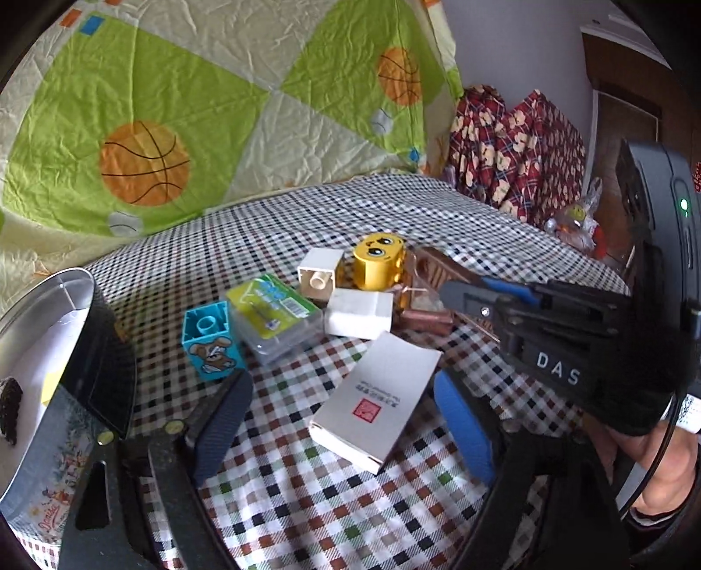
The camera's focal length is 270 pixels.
<question>Need the farther of the surface at (370, 442) and the surface at (230, 120) from the camera.
(1) the surface at (370, 442)
(2) the surface at (230, 120)</question>
<answer>2</answer>
<question>depth from camera for the surface at (547, 412)
(1) 13.2cm
(2) 25.1cm</question>
<answer>1</answer>
<question>How far into the scene is the surface at (282, 141), counting from the camera?
(1) 19.5cm
(2) 9.0cm
(3) 42.1cm</question>
<answer>3</answer>
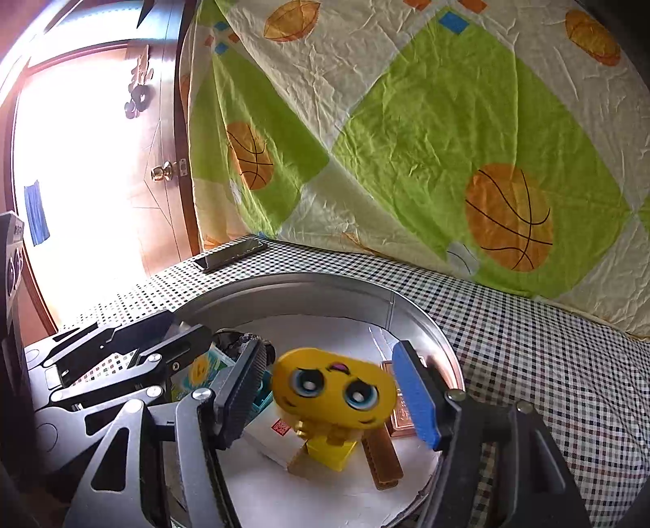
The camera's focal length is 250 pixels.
<question>Need the farther of the surface at (278, 327) and the surface at (275, 116) from the camera.
(1) the surface at (278, 327)
(2) the surface at (275, 116)</question>
<answer>2</answer>
<question>depth from camera for the surface at (293, 221)
(1) 50.5cm
(2) 24.6cm</question>
<answer>1</answer>
<question>How far into the scene is the surface at (183, 255), counting from the camera?
(1) 136.7cm
(2) 43.4cm
(3) 77.1cm
(4) 242.6cm</question>
<answer>3</answer>
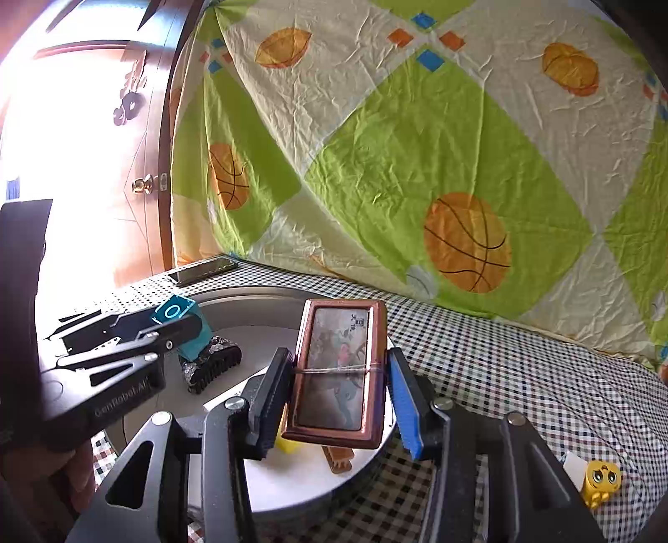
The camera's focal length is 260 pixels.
<question>Need the farther of the surface at (340, 355) and the surface at (548, 370) from the camera.
(1) the surface at (548, 370)
(2) the surface at (340, 355)</question>
<answer>1</answer>
<question>depth from camera for the surface at (444, 416)
(1) 14.4cm
(2) 6.6cm</question>
<answer>2</answer>
<question>How far into the scene is the surface at (202, 379), counting from the camera?
(1) 33.8cm
(2) 20.9cm</question>
<answer>2</answer>
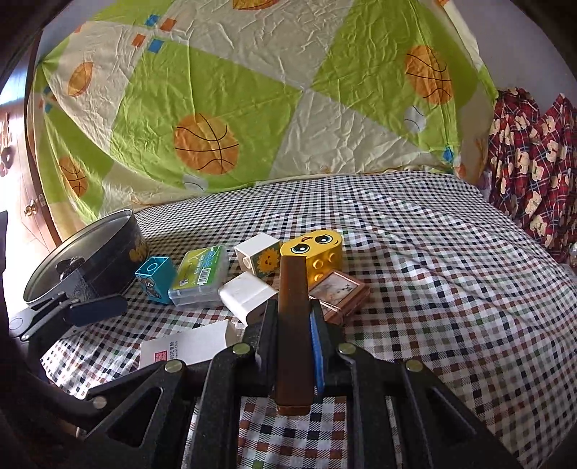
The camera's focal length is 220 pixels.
<question>Need the farther of the surface at (356, 328) and the surface at (422, 184) from the camera.
(1) the surface at (356, 328)
(2) the surface at (422, 184)</question>
<answer>2</answer>
<question>depth from camera for the surface at (307, 183)
(1) 196.5cm
(2) 47.9cm
(3) 97.0cm</question>
<answer>2</answer>
<question>How far into the scene is the surface at (459, 200), counting from the camera?
(1) 6.9cm
(2) 69.1cm
(3) 14.9cm
(4) 32.1cm</question>
<answer>4</answer>
